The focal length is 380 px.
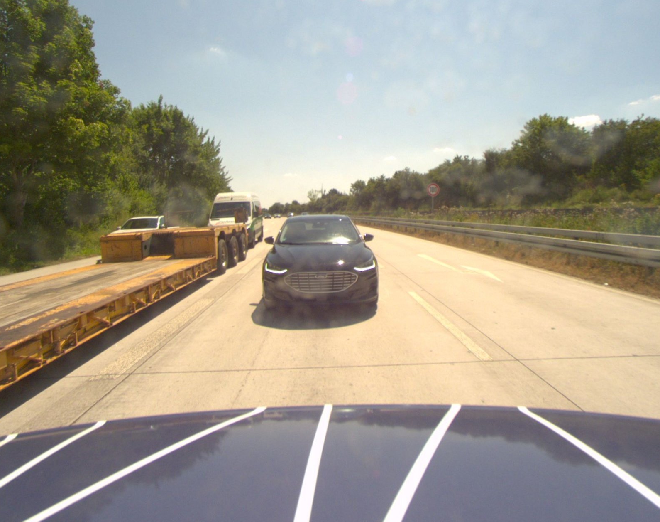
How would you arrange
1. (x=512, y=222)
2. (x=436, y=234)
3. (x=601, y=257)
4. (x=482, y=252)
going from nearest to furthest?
(x=601, y=257) → (x=482, y=252) → (x=512, y=222) → (x=436, y=234)

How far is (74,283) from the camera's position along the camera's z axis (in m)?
6.98

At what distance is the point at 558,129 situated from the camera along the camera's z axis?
3470 centimetres

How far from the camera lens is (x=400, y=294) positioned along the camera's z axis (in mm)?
7453

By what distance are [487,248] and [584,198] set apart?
22162 mm

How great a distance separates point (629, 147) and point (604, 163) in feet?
8.68

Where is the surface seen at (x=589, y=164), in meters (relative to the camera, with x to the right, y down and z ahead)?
(24.69, -9.27, 35.24)

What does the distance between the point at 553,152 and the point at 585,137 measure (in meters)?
2.89

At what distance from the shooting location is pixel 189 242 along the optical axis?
8984 millimetres

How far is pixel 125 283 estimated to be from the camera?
6586 mm

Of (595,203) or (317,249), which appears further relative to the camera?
(595,203)

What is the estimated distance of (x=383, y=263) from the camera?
11.5 metres

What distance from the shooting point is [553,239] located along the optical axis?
9.65 m

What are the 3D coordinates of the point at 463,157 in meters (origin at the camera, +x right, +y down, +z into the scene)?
(21.27, -16.55, 58.69)

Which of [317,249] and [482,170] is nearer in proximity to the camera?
[317,249]

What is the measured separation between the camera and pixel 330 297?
5.38 meters

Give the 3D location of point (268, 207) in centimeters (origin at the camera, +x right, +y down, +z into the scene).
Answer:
(-214, -189, 1290)

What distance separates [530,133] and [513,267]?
33684mm

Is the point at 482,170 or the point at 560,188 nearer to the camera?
the point at 560,188

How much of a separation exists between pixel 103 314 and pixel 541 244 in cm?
979

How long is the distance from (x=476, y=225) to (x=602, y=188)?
1929 cm

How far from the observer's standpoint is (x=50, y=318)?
449 cm

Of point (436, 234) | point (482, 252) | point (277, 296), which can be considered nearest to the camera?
point (277, 296)
